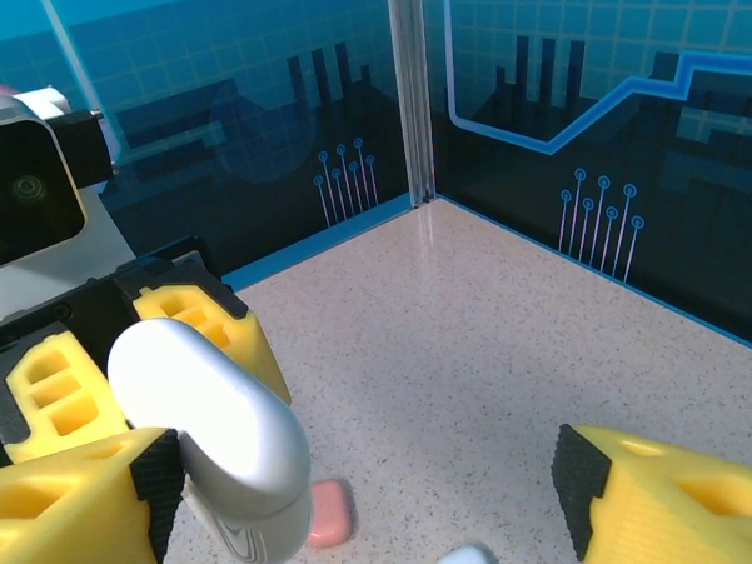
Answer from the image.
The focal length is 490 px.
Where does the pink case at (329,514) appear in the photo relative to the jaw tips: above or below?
Below.

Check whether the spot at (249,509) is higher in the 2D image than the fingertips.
No.

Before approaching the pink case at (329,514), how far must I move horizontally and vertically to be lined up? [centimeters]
3.1 cm to the left, 32.2 cm down.

